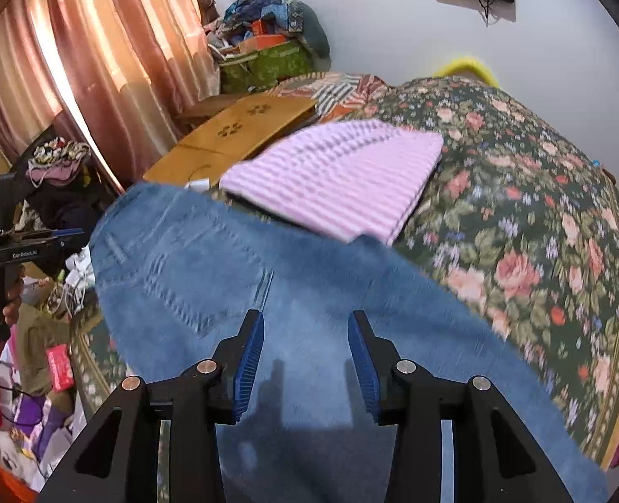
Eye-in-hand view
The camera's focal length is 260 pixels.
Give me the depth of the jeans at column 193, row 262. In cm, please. The jeans at column 193, row 262 sits about 24.8 cm away.
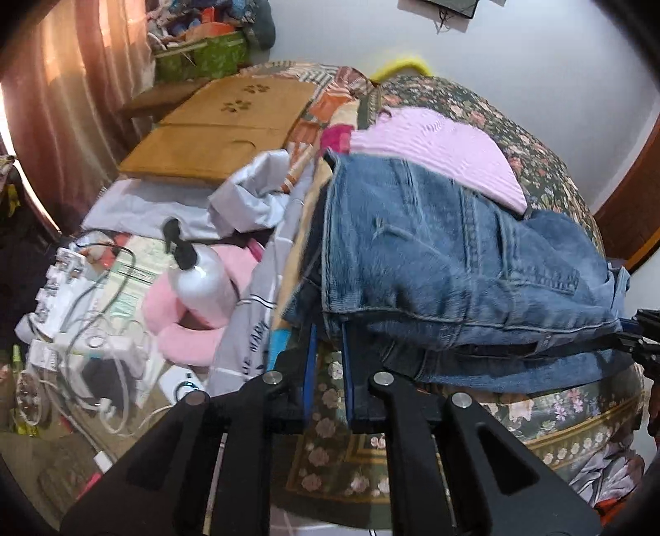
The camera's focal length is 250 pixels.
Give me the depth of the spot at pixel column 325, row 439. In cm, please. The spot at pixel column 325, row 439 sits about 11.7 cm away.
